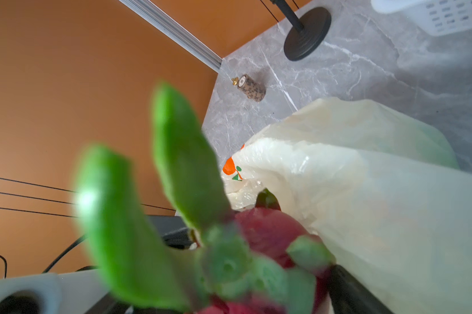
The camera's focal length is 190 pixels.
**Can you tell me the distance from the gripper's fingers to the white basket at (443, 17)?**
About 34.4 centimetres

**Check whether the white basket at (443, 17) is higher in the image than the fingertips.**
Yes

